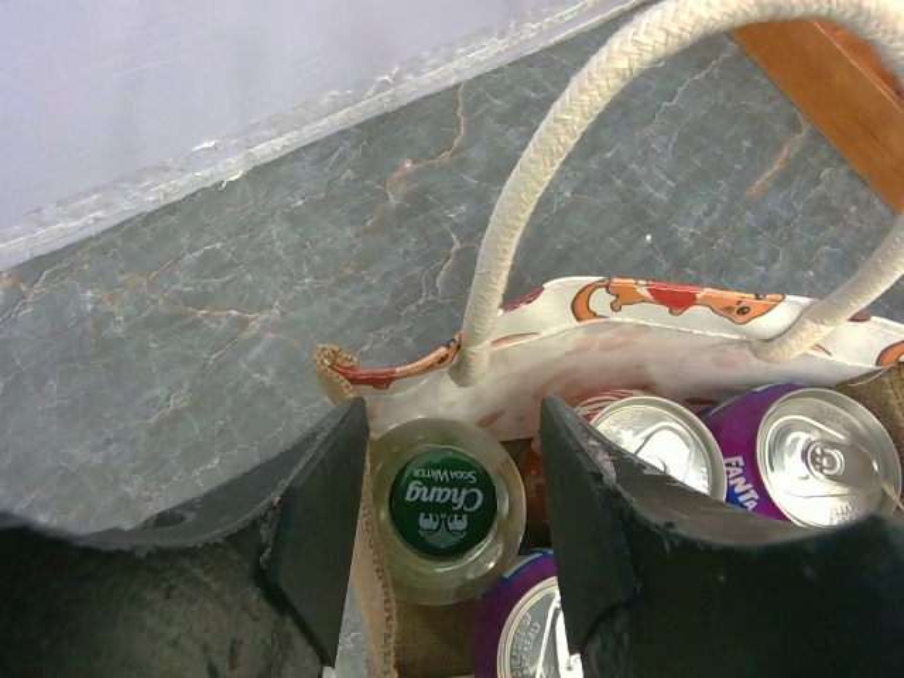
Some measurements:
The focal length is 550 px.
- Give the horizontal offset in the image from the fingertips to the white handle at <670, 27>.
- About 0.041 meters to the right, I think.
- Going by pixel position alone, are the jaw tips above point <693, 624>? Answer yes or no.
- Yes.
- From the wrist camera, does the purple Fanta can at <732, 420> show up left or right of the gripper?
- Confirmed: right.
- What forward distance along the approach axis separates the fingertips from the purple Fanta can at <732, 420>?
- About 0.030 meters along the axis.
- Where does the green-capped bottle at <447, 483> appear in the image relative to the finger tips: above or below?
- In the image, the green-capped bottle at <447, 483> is below the finger tips.
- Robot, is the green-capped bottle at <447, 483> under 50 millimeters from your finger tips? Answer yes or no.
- Yes
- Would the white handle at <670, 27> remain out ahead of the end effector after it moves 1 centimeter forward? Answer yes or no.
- Yes
